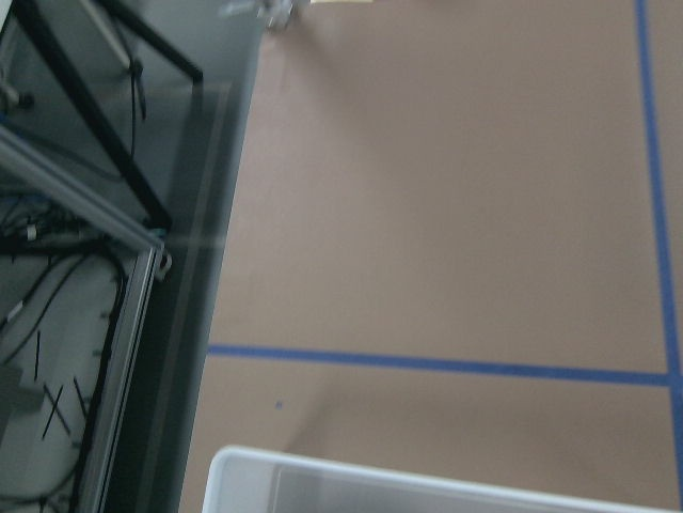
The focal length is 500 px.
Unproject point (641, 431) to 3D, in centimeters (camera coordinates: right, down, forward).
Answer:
(22.7, 13.0, 37.4)

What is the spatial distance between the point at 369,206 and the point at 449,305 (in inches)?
4.81

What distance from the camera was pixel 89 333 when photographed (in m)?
1.323

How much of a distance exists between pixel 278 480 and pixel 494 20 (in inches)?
19.46

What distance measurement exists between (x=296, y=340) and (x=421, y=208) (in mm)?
169

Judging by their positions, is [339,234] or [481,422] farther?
[339,234]

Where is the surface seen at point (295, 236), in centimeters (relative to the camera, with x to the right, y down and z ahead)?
(-4.6, -2.2, 48.7)

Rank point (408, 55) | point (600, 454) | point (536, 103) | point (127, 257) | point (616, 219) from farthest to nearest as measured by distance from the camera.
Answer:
point (127, 257) → point (408, 55) → point (536, 103) → point (616, 219) → point (600, 454)

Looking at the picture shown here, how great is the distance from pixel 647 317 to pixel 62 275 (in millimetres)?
1443

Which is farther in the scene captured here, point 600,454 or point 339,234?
point 339,234

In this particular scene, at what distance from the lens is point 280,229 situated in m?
0.492

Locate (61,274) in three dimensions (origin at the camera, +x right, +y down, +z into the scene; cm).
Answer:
(-79.5, 4.2, 140.5)

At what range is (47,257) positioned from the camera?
143.1 cm

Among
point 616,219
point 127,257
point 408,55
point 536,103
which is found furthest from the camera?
point 127,257

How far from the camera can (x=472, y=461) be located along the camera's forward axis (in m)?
0.391

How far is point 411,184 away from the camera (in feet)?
1.575

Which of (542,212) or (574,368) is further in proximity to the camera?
(542,212)

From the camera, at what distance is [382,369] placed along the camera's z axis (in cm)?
42.9

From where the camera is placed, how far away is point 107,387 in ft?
4.099

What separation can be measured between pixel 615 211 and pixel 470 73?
0.645ft

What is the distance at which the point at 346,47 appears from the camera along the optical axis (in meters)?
0.547

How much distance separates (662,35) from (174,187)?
137.7 centimetres

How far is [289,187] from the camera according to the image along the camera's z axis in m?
0.505
